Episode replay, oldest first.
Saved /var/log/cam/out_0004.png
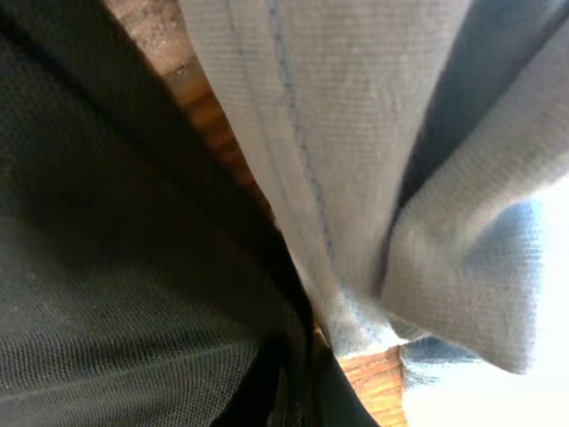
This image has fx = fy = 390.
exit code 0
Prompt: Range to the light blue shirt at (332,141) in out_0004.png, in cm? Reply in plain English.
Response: Approximately 5.6 cm.

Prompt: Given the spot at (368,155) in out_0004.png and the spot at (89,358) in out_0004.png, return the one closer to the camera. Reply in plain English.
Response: It looks like the spot at (368,155) in out_0004.png is nearer.

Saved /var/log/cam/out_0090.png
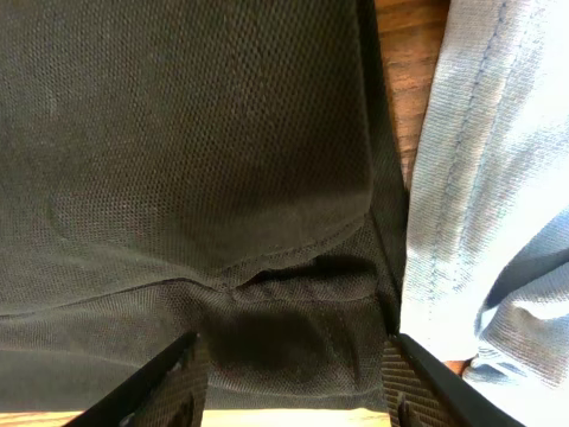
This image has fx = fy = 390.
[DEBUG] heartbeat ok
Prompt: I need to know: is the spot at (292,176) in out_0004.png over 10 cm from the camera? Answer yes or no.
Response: No.

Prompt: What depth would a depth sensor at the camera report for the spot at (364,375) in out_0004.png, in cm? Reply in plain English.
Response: Around 10.0 cm.

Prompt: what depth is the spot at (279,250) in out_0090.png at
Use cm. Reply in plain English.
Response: Approximately 10.9 cm.

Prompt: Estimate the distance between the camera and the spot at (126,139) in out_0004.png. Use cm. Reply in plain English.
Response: It's 6.4 cm away.

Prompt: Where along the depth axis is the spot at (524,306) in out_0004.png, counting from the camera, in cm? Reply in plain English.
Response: 5.1 cm, roughly.

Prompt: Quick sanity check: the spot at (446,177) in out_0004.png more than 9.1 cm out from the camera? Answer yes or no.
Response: No.

